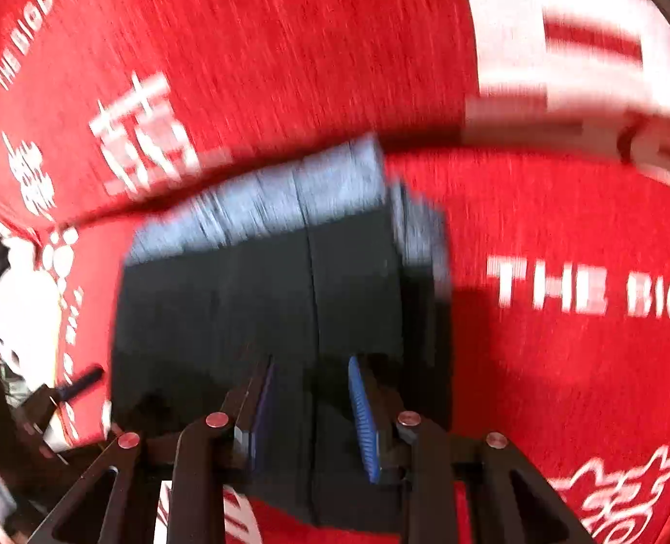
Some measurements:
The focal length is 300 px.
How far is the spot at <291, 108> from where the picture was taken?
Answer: Maybe 7.0 in.
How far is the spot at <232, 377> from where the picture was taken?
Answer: Maybe 6.3 in.
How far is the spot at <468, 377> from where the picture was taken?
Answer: Maybe 6.5 in.
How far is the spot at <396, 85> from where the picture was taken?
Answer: Maybe 6.0 in.
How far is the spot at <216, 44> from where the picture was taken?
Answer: Maybe 5.5 in.
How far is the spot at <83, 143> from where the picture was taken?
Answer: Maybe 8.9 in.
